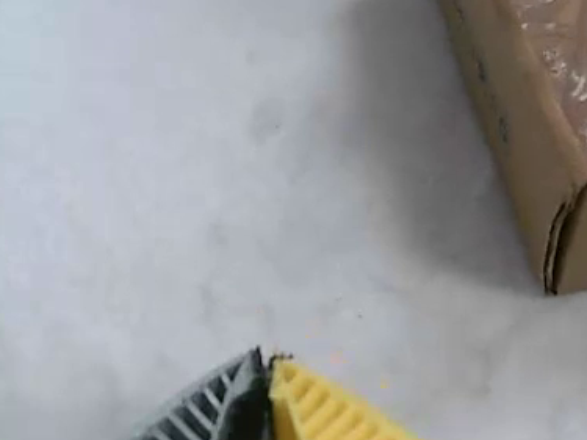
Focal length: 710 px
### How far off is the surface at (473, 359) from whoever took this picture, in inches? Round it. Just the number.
7

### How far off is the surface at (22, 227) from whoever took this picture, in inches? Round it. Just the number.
9

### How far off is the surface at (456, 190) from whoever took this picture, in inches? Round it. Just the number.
8

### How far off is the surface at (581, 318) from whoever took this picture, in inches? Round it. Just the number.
7

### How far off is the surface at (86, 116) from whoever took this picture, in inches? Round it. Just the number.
10

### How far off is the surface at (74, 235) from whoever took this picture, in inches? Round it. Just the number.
9

